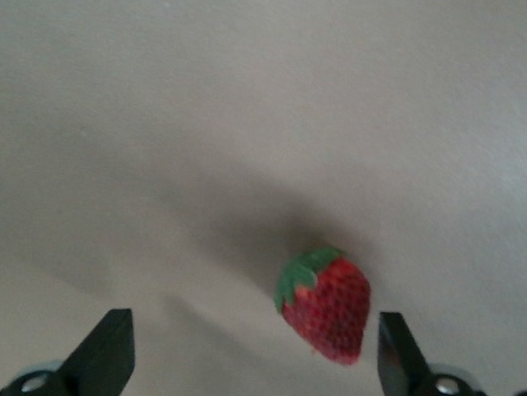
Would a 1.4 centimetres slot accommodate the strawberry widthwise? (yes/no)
No
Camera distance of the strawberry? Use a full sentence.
The depth at the strawberry is 14.9 centimetres.
